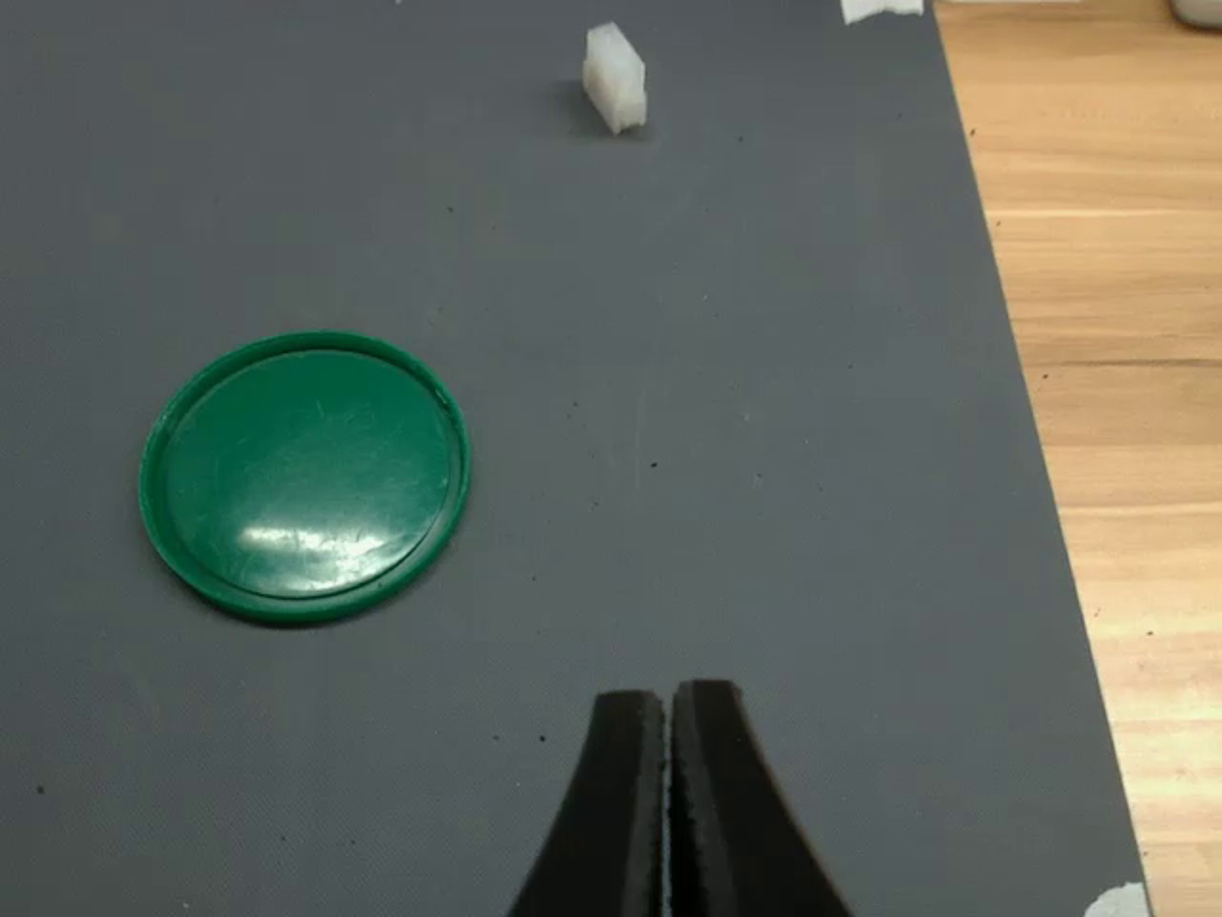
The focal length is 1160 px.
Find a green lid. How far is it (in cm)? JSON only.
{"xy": [308, 467], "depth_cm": 31.5}
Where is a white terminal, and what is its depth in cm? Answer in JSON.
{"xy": [613, 71], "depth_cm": 37.7}
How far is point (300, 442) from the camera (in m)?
0.319
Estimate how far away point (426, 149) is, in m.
0.380
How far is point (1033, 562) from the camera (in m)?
0.312
